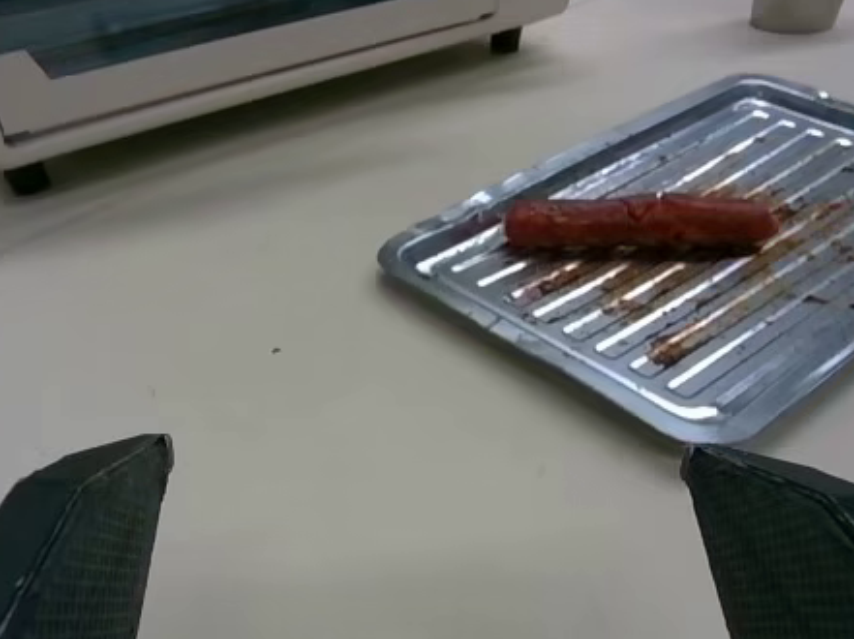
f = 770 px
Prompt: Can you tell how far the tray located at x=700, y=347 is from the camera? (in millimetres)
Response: 225 mm.

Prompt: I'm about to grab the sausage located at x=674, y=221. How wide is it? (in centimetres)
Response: 1.7 cm.

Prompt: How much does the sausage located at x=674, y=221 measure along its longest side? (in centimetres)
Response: 9.2 cm.

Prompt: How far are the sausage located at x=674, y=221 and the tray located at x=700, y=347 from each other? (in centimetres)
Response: 5.6 cm.

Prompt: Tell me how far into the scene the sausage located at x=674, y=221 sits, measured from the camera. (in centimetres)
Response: 25.7 cm.

